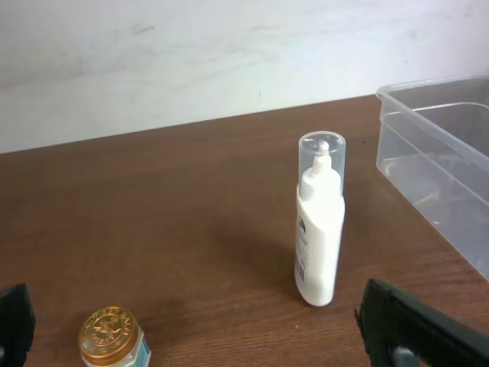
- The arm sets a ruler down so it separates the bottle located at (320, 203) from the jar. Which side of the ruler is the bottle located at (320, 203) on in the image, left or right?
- right
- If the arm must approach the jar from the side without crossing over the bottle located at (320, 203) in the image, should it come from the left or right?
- left
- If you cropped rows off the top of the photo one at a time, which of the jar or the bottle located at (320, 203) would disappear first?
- the bottle
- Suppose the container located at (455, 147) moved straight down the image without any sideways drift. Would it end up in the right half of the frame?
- yes
